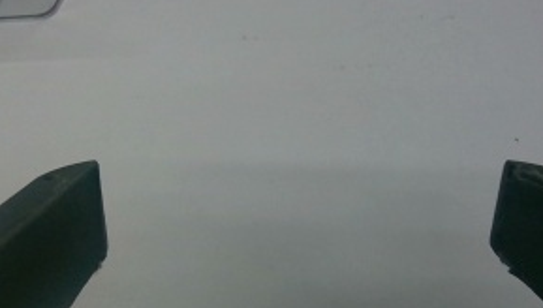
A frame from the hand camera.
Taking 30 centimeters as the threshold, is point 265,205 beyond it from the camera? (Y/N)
N
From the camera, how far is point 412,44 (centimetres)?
19.3
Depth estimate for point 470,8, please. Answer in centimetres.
20.3
